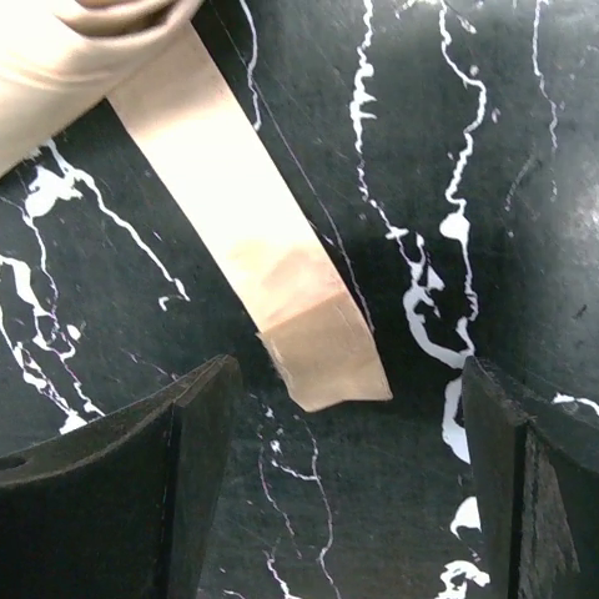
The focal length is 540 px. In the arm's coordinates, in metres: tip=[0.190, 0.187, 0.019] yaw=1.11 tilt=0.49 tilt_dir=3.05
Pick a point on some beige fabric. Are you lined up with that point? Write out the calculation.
Beige fabric: at (175, 105)
Where the gripper would land: (354, 354)
Gap right in the image ~ -0.044 m
Gap up in the image ~ 0.068 m
Image right, in the arm's axes = (cos(yaw), sin(yaw)) = (cos(1.11), sin(1.11)) = (0.445, 0.896)
Image up, in the arm's axes = (-sin(yaw), cos(yaw)) = (-0.896, 0.445)
Move = gap right * image right + gap up * image up = -0.044 * (0.445, 0.896) + 0.068 * (-0.896, 0.445) = (-0.081, -0.009) m
Target = tip + move = (0.190, 0.187) + (-0.081, -0.009) = (0.109, 0.178) m
Distance to move = sqrt((-0.081)**2 + (-0.009)**2) = 0.081 m
Lined up (within 0.02 m)? 0.081 >= 0.02, so no
